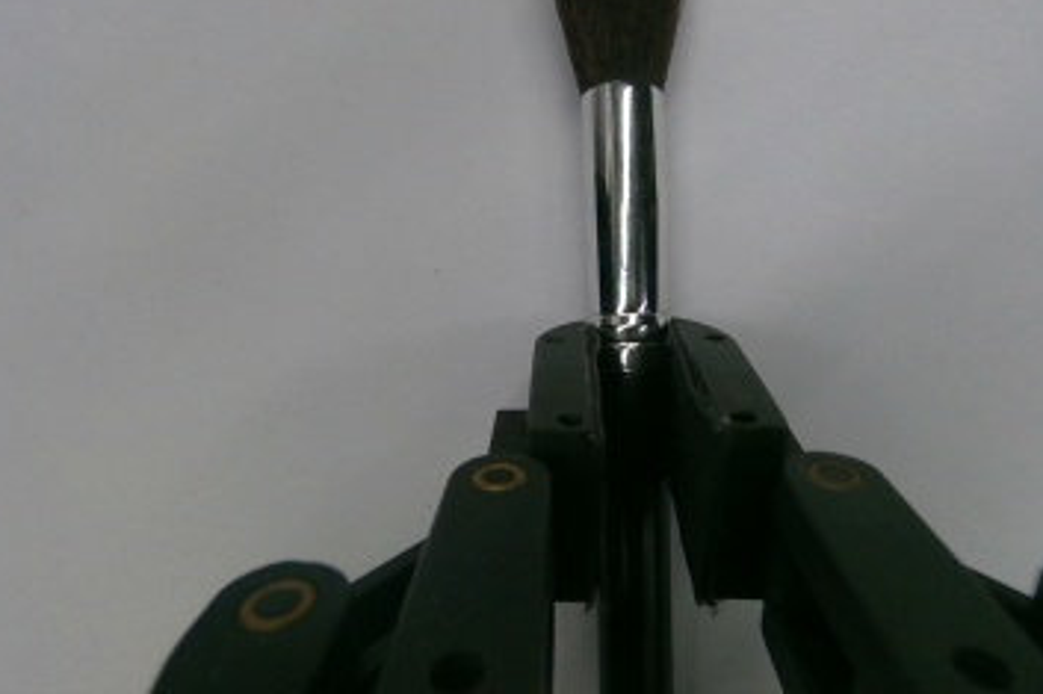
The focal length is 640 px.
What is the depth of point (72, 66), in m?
0.12
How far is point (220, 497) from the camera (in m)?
0.11
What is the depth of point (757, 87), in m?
0.11
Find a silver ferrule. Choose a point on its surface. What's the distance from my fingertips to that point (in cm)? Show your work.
Where the fingertips would meet: at (619, 381), depth ≈ 11.4 cm
Silver ferrule: at (621, 107), depth ≈ 9.0 cm
Forward = object depth − fingertip depth = 9.0 − 11.4 = -2.4 cm
Right of the fingertips ≈ -0.2 cm
Down from the fingertips ≈ -4.0 cm
Total distance = √(forward² + right² + down²) = √((-2.4)² + (-0.2)² + (-4.0)²) = 4.7 cm
